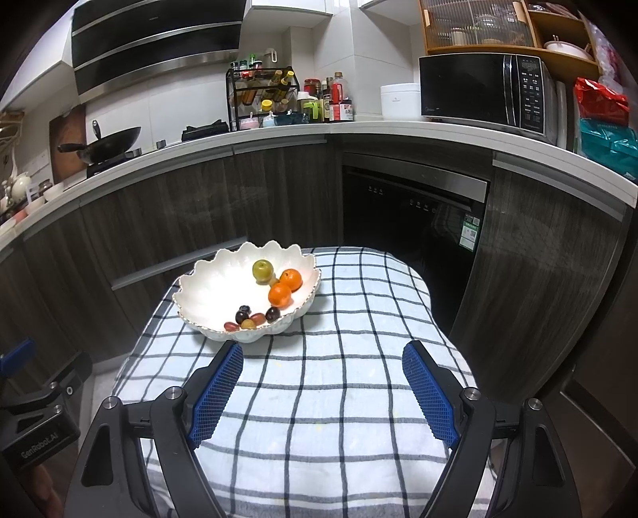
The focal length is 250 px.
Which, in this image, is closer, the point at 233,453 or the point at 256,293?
the point at 233,453

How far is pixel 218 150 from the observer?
2.242ft

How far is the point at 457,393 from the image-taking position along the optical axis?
7.3 centimetres

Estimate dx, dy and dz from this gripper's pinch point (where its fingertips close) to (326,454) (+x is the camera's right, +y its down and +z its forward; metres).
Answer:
(0.004, 0.170, 0.098)

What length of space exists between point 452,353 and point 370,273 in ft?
0.855

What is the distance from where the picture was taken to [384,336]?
38.3cm

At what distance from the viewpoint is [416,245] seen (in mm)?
695

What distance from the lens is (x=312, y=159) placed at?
0.862 metres

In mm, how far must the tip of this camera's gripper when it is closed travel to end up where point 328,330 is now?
285

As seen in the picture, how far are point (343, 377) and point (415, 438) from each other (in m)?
0.135

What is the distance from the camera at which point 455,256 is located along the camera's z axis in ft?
1.885

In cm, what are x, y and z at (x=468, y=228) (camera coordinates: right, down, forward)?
(34.9, -11.2, 50.8)

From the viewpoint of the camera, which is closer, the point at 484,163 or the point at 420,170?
the point at 484,163

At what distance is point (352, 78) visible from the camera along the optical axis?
0.818m

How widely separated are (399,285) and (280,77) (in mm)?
1116

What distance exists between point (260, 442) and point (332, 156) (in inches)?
37.16

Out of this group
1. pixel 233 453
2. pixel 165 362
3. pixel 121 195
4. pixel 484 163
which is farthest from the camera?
pixel 121 195

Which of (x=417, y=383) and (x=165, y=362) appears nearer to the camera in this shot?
(x=417, y=383)

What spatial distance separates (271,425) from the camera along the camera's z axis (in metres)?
0.264

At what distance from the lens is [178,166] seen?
2.092 feet

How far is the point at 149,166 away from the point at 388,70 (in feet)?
3.635

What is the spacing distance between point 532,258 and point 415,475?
0.458 meters

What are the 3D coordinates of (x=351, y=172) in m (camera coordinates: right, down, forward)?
(0.107, -0.380, 0.853)

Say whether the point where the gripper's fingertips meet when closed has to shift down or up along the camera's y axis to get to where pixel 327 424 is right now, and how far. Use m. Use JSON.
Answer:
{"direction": "down", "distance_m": 0.148}

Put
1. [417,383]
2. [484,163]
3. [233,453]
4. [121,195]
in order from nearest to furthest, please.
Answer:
[417,383], [233,453], [484,163], [121,195]

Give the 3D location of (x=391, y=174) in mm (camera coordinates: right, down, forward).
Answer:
(209, -305, 681)

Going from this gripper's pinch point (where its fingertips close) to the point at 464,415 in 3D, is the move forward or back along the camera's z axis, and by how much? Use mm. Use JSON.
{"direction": "back", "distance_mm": 65}
